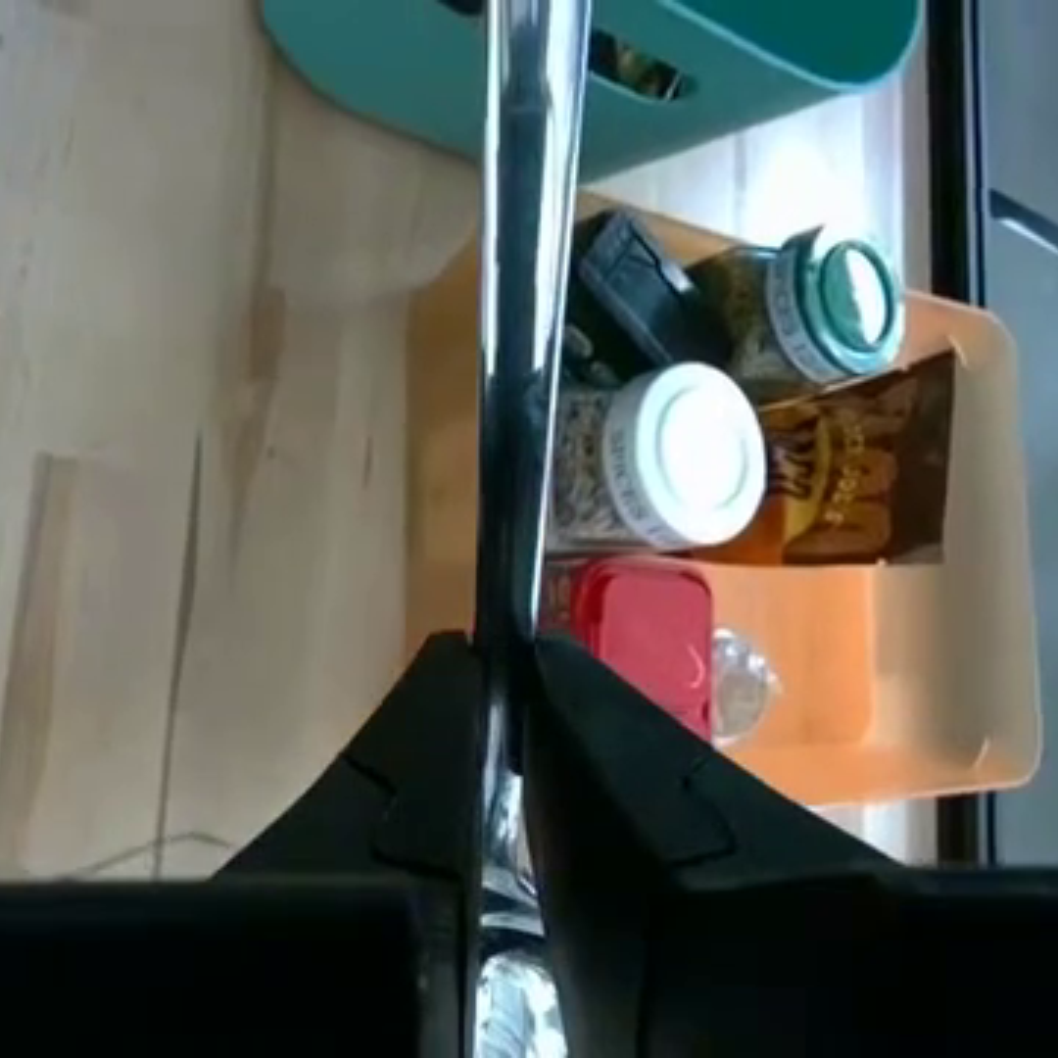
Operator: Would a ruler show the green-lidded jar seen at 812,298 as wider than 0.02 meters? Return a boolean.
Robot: true
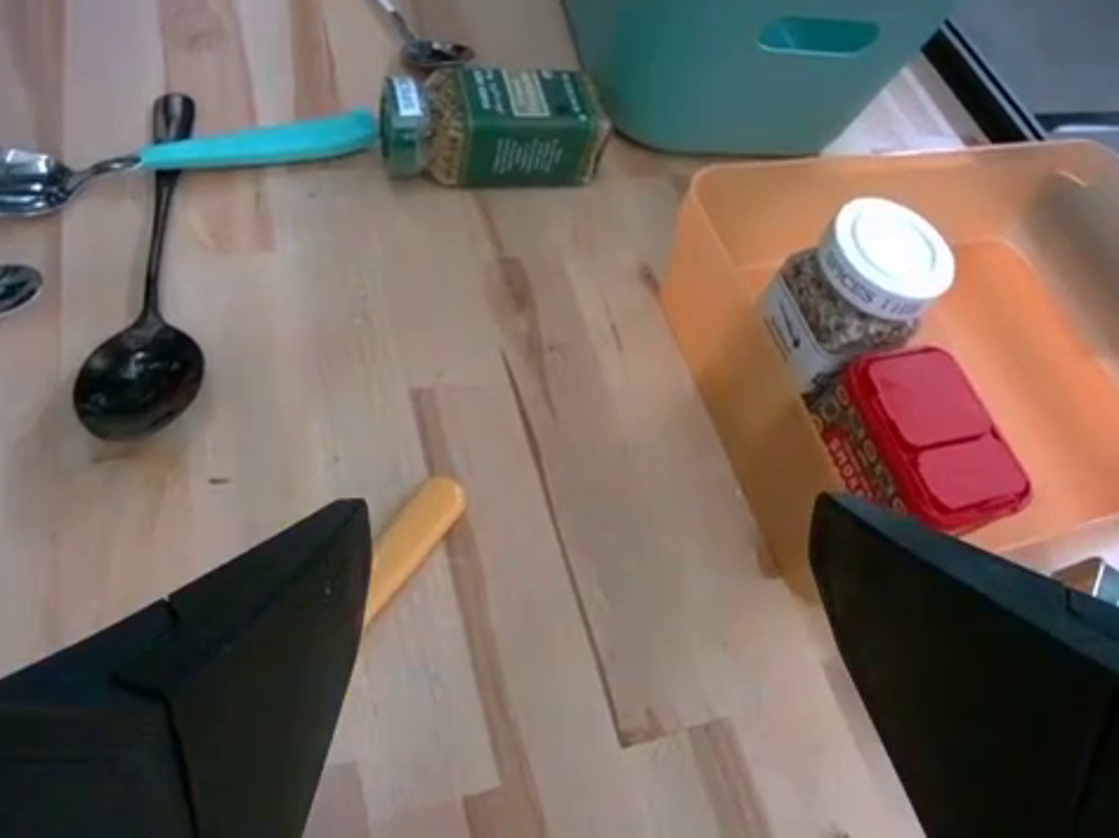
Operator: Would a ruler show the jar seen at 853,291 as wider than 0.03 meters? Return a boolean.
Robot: true
